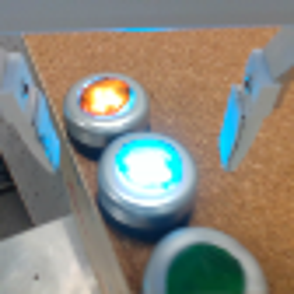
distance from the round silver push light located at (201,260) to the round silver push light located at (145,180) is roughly six centimetres
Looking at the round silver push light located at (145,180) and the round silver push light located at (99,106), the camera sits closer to the round silver push light located at (145,180).
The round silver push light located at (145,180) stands four centimetres high.
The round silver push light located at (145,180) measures six centimetres across.
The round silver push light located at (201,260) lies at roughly twenty centimetres from the camera.
